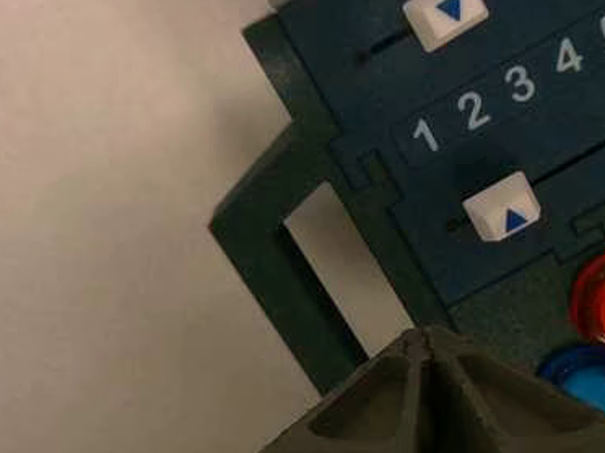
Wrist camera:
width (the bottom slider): 0.8 inches
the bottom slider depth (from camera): 7.6 inches
